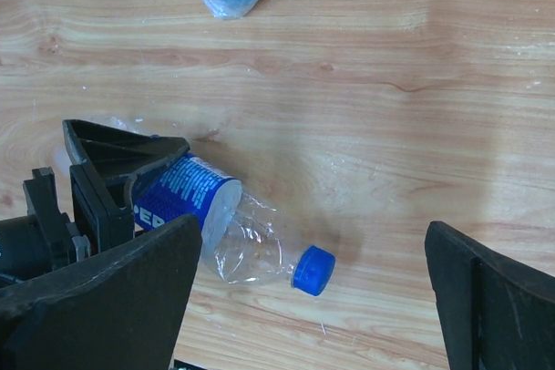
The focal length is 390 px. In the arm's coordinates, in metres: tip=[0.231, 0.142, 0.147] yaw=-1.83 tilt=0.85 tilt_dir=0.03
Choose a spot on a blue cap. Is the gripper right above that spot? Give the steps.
Blue cap: pixel (315, 265)
Going straight down, the gripper lands at: (380, 189)
Error right in the picture ≈ -0.038 m
Error up in the picture ≈ -0.049 m
Picture right, in the arm's axes = (cos(yaw), sin(yaw)) = (cos(-1.83), sin(-1.83)) = (-0.256, -0.967)
Picture up, in the arm's axes = (-sin(yaw), cos(yaw)) = (0.967, -0.256)
Move = error right · picture right + error up · picture up = -0.038 · (-0.256, -0.967) + (-0.049) · (0.967, -0.256) = (-0.038, 0.049) m
New position = tip + move = (0.231, 0.142) + (-0.038, 0.049) = (0.193, 0.191) m
Length of the move = √((-0.038)² + 0.049²) = 0.062 m
Lined up (within 0.02 m)? 0.062 ≥ 0.02, so no
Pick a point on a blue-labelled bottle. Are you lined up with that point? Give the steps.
Blue-labelled bottle: pixel (257, 251)
Going straight down, the gripper lands at: (380, 189)
Error right in the picture ≈ -0.097 m
Error up in the picture ≈ -0.052 m
Picture right, in the arm's axes = (cos(yaw), sin(yaw)) = (cos(-1.83), sin(-1.83)) = (-0.256, -0.967)
Picture up, in the arm's axes = (-sin(yaw), cos(yaw)) = (0.967, -0.256)
Move = error right · picture right + error up · picture up = -0.097 · (-0.256, -0.967) + (-0.052) · (0.967, -0.256) = (-0.025, 0.107) m
New position = tip + move = (0.231, 0.142) + (-0.025, 0.107) = (0.206, 0.249) m
Length of the move = √((-0.025)² + 0.107²) = 0.110 m
Lined up (within 0.02 m)? 0.110 ≥ 0.02, so no
